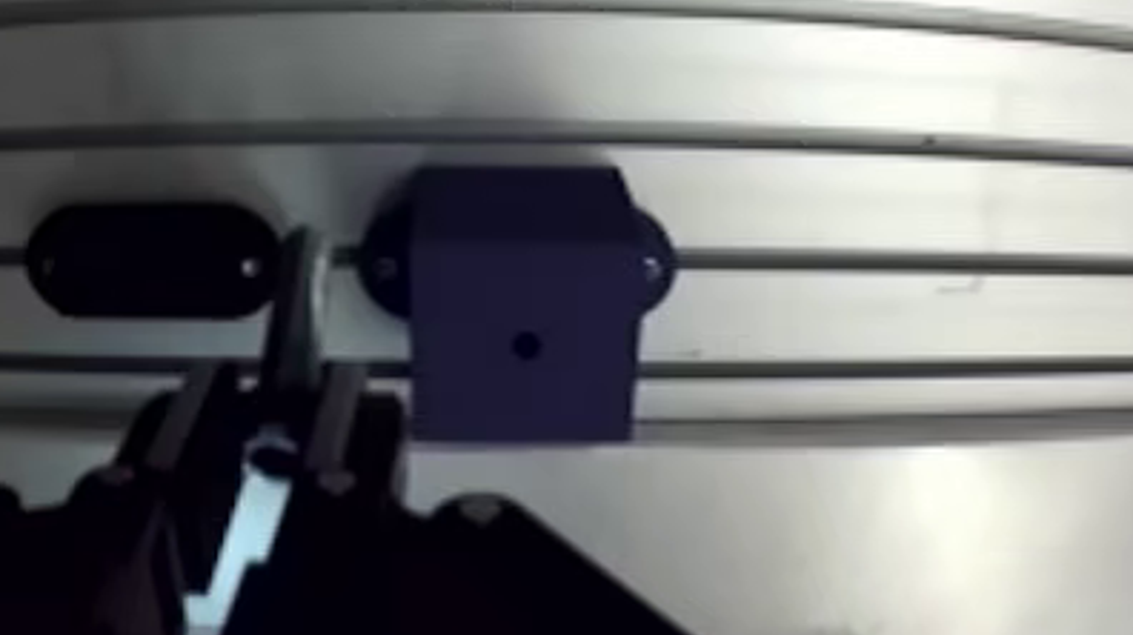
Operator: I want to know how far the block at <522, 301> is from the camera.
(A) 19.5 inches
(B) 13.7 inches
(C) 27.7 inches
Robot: B
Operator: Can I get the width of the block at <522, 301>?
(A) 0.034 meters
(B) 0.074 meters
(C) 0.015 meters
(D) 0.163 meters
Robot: B
